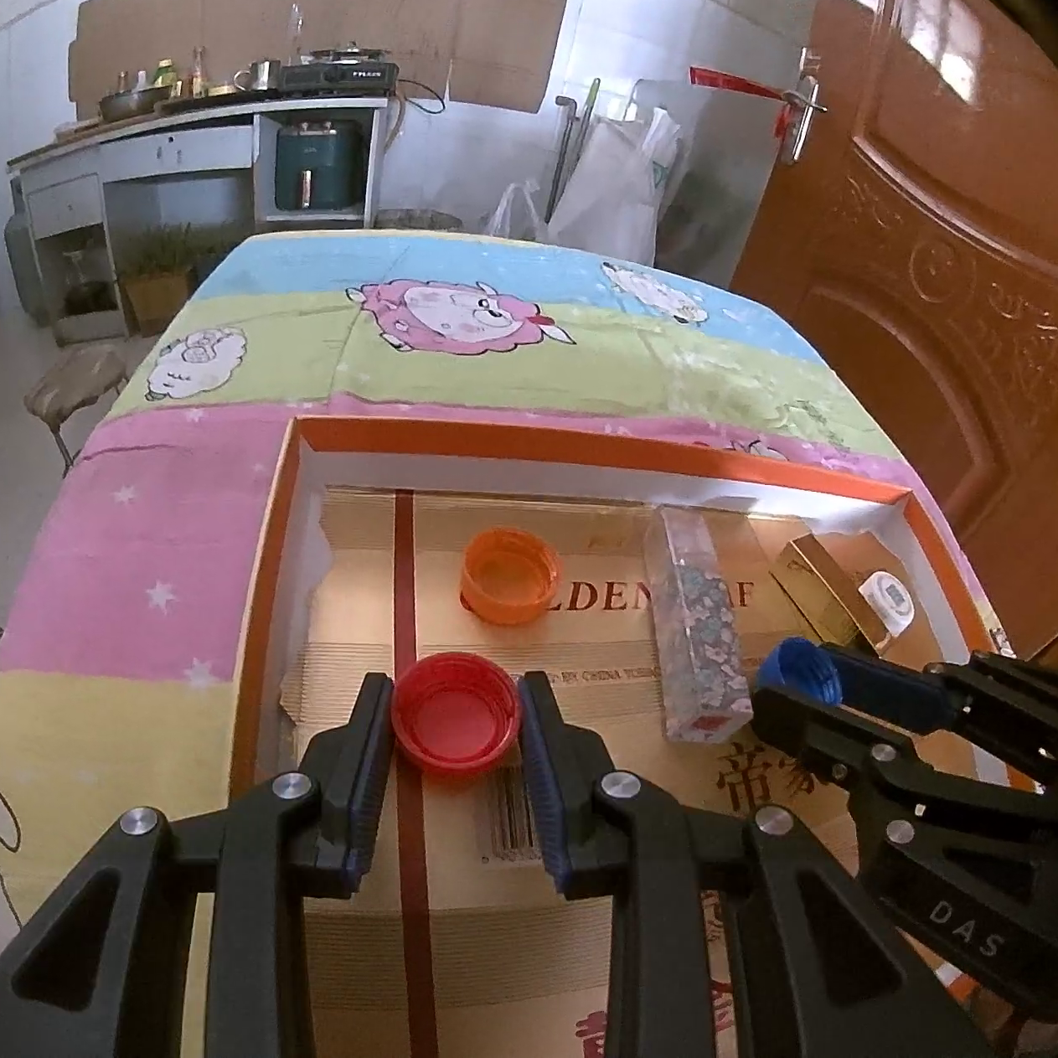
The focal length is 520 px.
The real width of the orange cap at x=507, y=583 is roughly 0.029 meters.
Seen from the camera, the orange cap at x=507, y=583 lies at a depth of 0.158 meters.
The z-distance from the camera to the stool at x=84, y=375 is 0.806 meters.
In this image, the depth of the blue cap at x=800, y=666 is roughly 0.140 meters.
